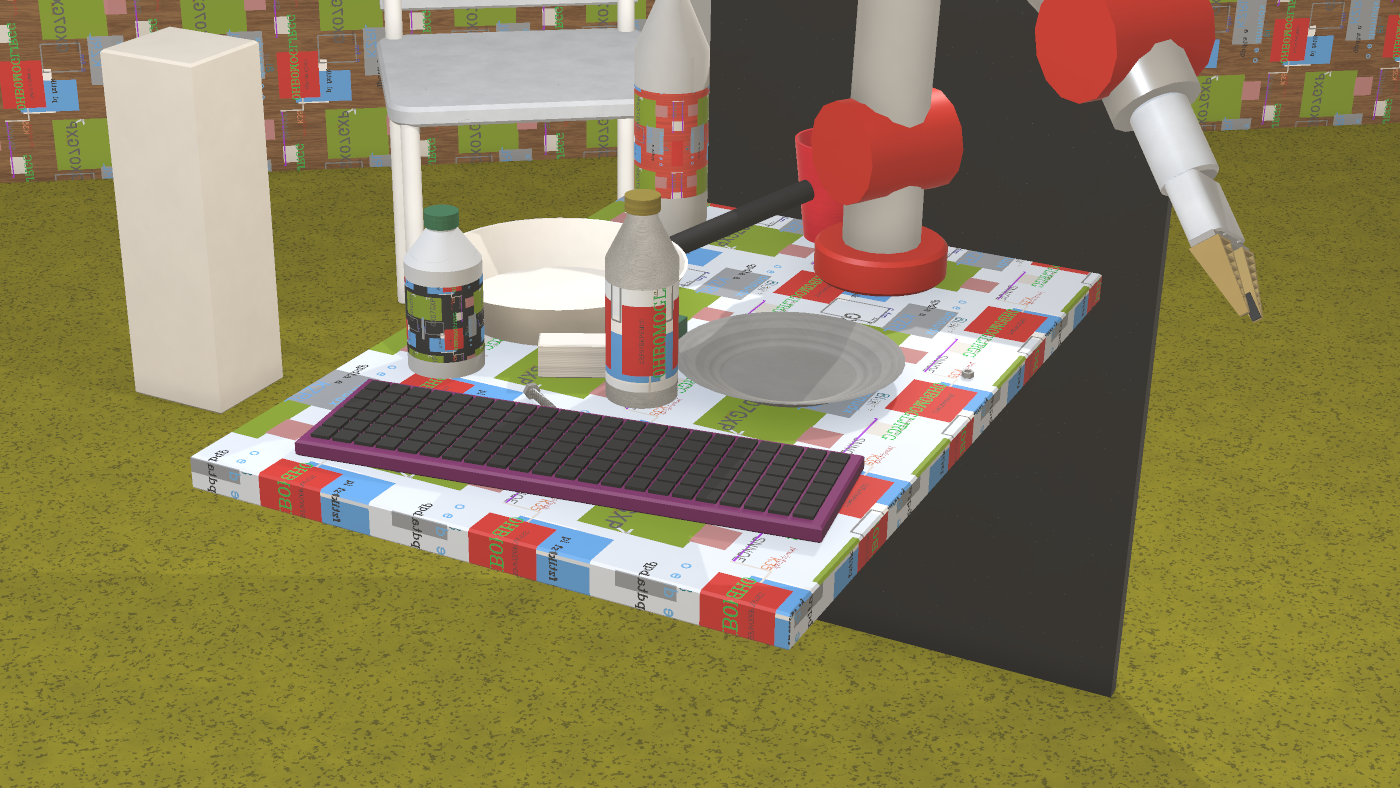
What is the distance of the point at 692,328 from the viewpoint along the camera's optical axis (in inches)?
75.44

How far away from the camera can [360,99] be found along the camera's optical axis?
13.646 ft

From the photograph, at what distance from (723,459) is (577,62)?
1.74 meters

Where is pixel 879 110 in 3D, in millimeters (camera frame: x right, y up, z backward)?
(167, 264, -1943)

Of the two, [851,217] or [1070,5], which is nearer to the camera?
[1070,5]

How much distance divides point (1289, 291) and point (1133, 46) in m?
2.14

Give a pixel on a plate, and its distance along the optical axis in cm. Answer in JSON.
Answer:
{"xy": [789, 358], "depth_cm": 184.7}

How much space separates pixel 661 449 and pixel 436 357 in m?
0.26

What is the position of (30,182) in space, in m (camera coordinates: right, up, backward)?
(-1.316, 0.416, -4.100)

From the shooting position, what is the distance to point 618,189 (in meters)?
3.56

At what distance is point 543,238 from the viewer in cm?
204.3

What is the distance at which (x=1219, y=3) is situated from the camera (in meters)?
4.42

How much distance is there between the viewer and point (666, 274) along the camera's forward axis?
1.71 metres

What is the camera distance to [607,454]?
163.7cm

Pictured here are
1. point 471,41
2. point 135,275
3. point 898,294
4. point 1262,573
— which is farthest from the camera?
point 471,41

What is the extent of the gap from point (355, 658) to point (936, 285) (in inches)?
36.40

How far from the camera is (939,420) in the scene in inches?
68.67

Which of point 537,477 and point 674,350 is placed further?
point 674,350

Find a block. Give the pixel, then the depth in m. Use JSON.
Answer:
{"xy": [571, 355], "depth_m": 1.800}
